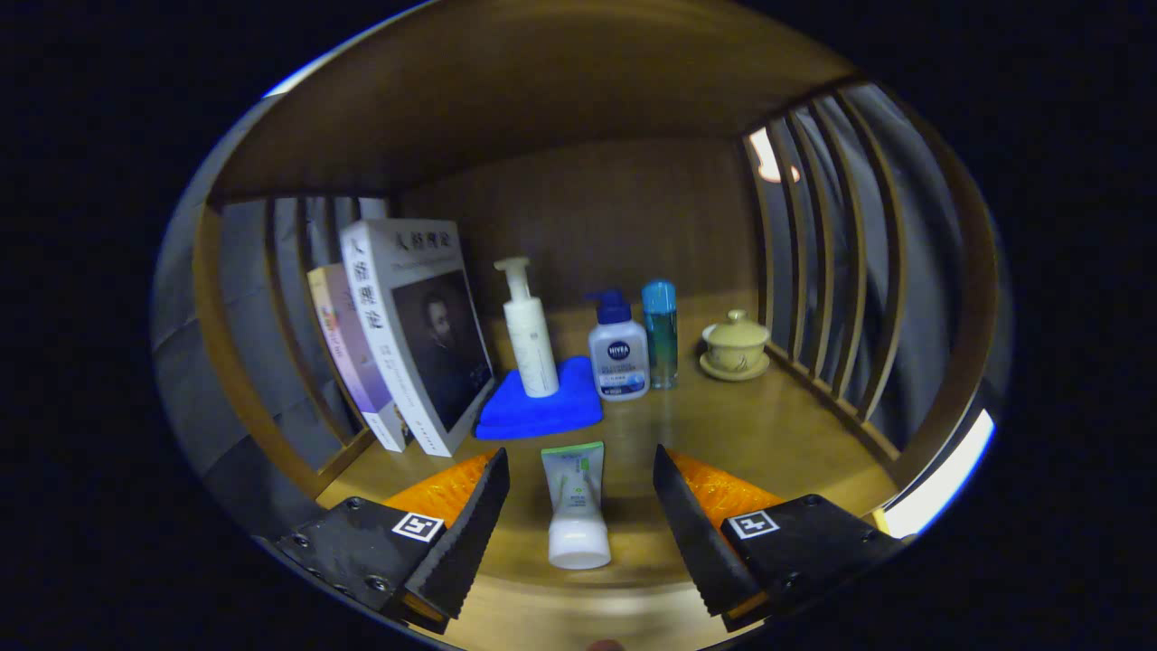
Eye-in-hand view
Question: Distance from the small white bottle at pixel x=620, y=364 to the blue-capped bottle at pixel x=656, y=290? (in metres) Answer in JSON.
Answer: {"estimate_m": 0.095}

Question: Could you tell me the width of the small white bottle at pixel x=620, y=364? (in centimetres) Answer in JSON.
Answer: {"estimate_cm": 5.9}

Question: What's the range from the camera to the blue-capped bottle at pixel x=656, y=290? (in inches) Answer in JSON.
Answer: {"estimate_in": 11.5}

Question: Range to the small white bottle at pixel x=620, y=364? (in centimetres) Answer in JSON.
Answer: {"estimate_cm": 30.5}

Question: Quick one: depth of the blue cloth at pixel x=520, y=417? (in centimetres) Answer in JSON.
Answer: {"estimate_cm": 28.6}

